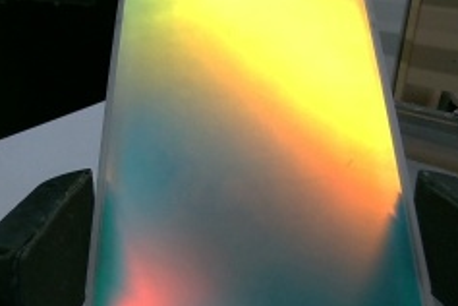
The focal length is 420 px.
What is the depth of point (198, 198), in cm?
9.7
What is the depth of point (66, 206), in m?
0.081
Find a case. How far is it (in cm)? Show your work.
Position in the image: (252, 177)
Opposite edges: (99, 166), (404, 166)
Size in pixels = 404 - 99 = 305 px
Real size ≈ 7.3 cm
Depth = focal length * real size / size in pixels = 420 * 7.3 / 305 = 10.1 cm
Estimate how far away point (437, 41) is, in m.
1.310
